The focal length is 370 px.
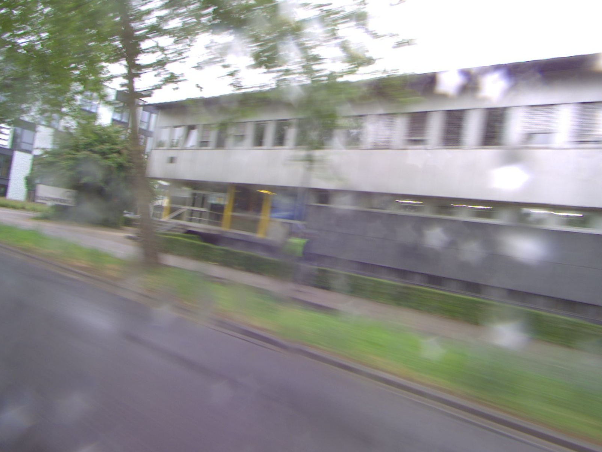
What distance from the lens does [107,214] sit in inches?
1207

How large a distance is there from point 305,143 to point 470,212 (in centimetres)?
949

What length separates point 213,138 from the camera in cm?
2302

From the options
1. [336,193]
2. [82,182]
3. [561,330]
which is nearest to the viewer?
[561,330]

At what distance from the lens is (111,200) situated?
3106cm

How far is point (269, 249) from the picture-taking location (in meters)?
20.1

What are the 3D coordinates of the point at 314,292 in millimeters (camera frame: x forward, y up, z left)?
(10730, -1847, -395)

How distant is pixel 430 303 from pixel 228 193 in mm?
15755

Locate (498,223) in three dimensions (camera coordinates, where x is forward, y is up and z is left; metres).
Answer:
(13.66, 0.07, -7.48)

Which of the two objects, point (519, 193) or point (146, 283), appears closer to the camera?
point (146, 283)

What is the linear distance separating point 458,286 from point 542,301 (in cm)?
287

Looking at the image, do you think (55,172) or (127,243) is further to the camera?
(55,172)

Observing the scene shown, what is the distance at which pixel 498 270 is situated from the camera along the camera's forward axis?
44.3 ft

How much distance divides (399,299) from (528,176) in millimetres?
6828

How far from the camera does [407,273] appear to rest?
1568 cm

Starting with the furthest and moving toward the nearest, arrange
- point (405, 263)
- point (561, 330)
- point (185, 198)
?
point (185, 198) > point (405, 263) > point (561, 330)

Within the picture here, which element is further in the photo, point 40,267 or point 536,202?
point 536,202

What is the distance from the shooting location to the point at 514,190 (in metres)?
13.1

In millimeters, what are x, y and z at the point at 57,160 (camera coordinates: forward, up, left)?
(29362, 4751, 18451)

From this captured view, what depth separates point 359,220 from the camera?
17.1 metres

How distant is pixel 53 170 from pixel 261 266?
2413 centimetres

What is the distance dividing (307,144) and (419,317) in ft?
16.0

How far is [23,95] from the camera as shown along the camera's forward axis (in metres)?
19.0
